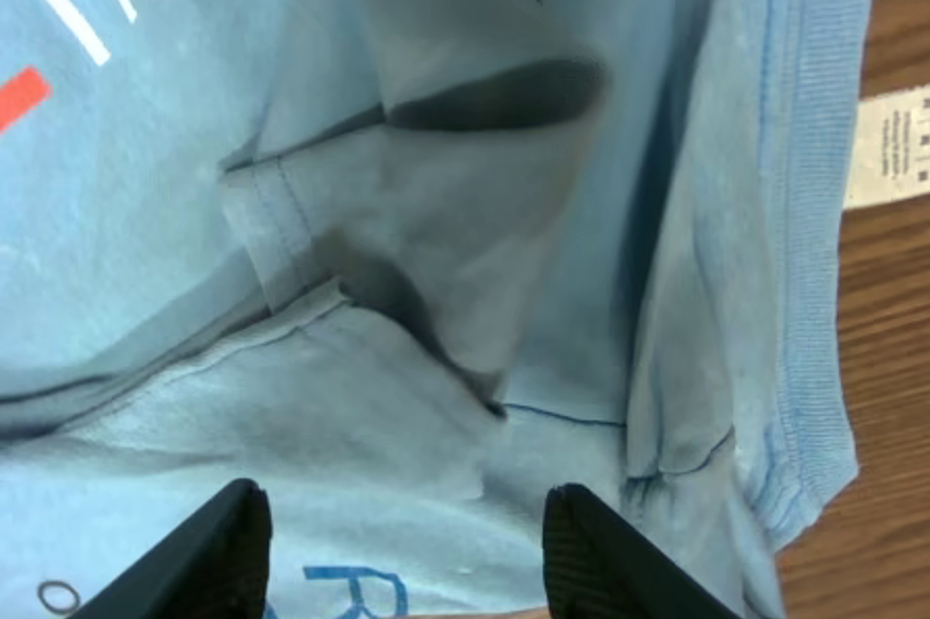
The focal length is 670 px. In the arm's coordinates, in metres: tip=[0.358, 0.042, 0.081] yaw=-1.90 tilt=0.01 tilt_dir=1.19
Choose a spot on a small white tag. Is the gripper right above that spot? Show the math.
Small white tag: at (904, 119)
Spot straight below the gripper: (409, 273)
Offset right in the picture ~ 0.114 m
Offset up in the picture ~ 0.040 m
Picture right, in the arm's axes = (cos(yaw), sin(yaw)) = (cos(-1.90), sin(-1.90)) = (-0.323, -0.946)
Picture up, in the arm's axes = (-sin(yaw), cos(yaw)) = (0.946, -0.323)
Move = offset right * picture right + offset up * picture up = 0.114 * (-0.323, -0.946) + 0.040 * (0.946, -0.323) = (0.001, -0.121) m
Target = tip + move = (0.358, 0.042) + (0.001, -0.121) = (0.359, -0.079) m
Distance to move = sqrt(0.001**2 + (-0.121)**2) = 0.121 m
Lined up (within 0.02 m)? 0.121 >= 0.02, so no
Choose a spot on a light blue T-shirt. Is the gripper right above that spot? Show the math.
Light blue T-shirt: at (315, 199)
Spot straight below the gripper: (409, 273)
Offset right in the picture ~ -0.023 m
Offset up in the picture ~ 0.018 m
Picture right, in the arm's axes = (cos(yaw), sin(yaw)) = (cos(-1.90), sin(-1.90)) = (-0.323, -0.946)
Picture up, in the arm's axes = (-sin(yaw), cos(yaw)) = (0.946, -0.323)
Move = offset right * picture right + offset up * picture up = -0.023 * (-0.323, -0.946) + 0.018 * (0.946, -0.323) = (0.024, 0.016) m
Target = tip + move = (0.358, 0.042) + (0.024, 0.016) = (0.382, 0.058) m
Distance to move = sqrt(0.024**2 + 0.016**2) = 0.029 m
Lined up (within 0.02 m)? 0.029 >= 0.02, so no
